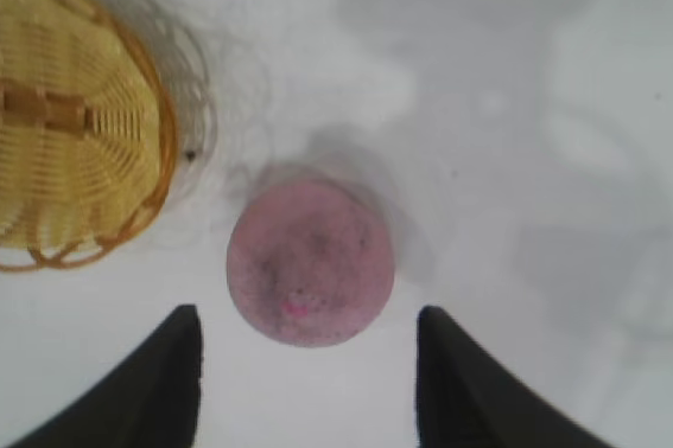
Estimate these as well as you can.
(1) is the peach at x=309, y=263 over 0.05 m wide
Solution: yes
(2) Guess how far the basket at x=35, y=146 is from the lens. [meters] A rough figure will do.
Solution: roughly 0.25 m
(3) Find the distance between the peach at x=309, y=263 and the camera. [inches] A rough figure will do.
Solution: roughly 8 in
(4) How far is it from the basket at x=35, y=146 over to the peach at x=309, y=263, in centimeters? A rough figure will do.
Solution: roughly 13 cm
